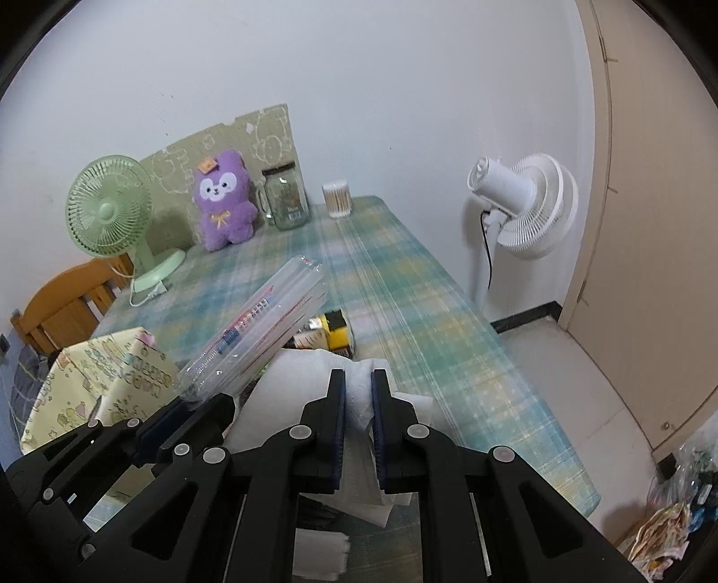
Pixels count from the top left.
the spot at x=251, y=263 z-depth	0.48 m.
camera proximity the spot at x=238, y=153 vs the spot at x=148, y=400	The spot at x=148, y=400.
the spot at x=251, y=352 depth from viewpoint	0.13 m.
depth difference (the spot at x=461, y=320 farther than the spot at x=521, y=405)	0.09 m.
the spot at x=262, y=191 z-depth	0.61 m.
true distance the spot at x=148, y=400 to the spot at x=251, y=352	0.15 m.
